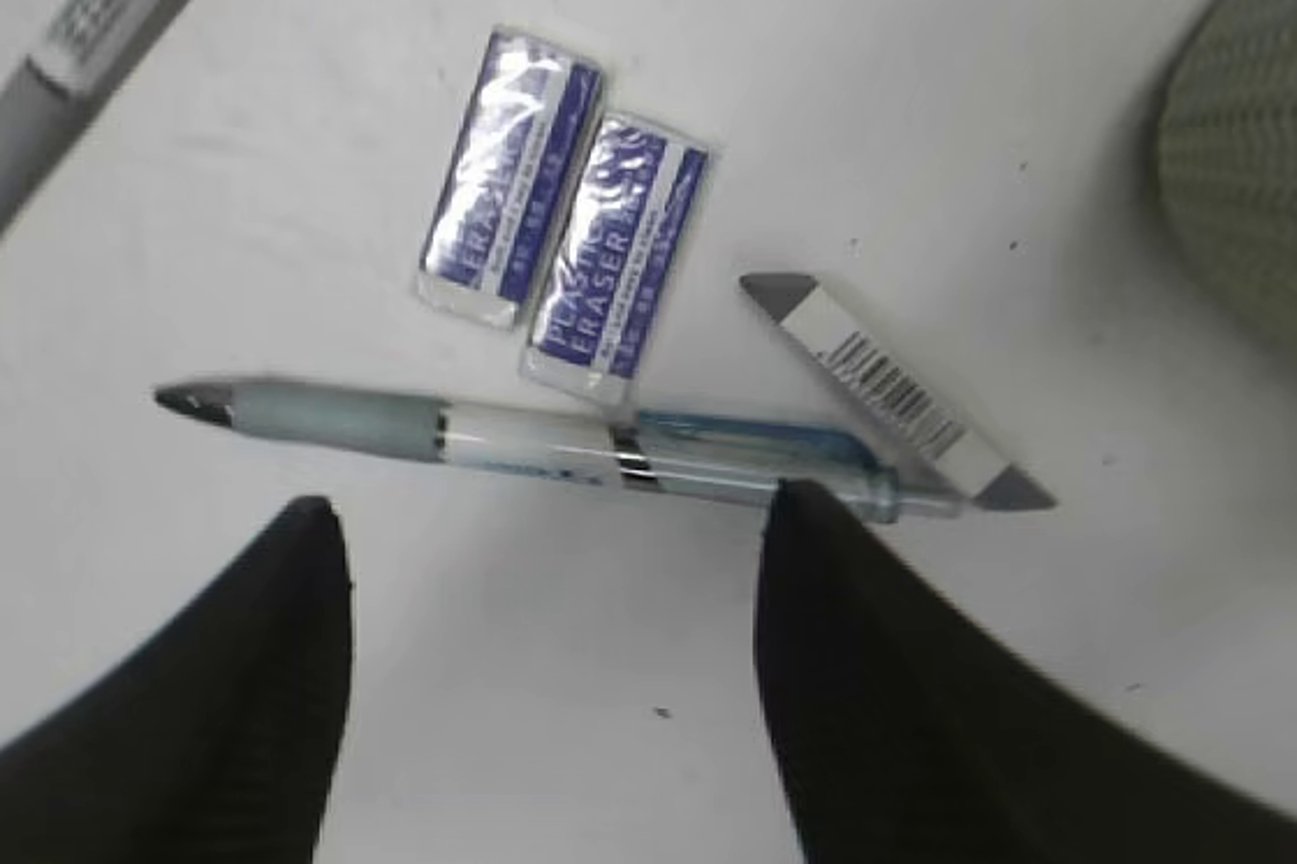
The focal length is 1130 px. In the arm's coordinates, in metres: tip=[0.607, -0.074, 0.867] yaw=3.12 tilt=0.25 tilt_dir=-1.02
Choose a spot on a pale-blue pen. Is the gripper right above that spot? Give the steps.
Pale-blue pen: at (519, 438)
Going straight down, the gripper lands at: (611, 390)
Gap right in the image ≈ -0.017 m
Gap up in the image ≈ -0.010 m
Image right, in the arm's axes = (cos(yaw), sin(yaw)) = (cos(3.12), sin(3.12)) = (-1.000, 0.022)
Image up, in the arm's axes = (-sin(yaw), cos(yaw)) = (-0.022, -1.000)
Move = gap right * image right + gap up * image up = -0.017 * (-1.000, 0.022) + (-0.010) * (-0.022, -1.000) = (0.017, 0.010) m
New position = tip + move = (0.607, -0.074) + (0.017, 0.010) = (0.624, -0.064) m
Length of the move = sqrt(0.017^2 + 0.010^2) = 0.01972 m
Lined up (within 0.02 m)? 0.01972 < 0.02, so yes
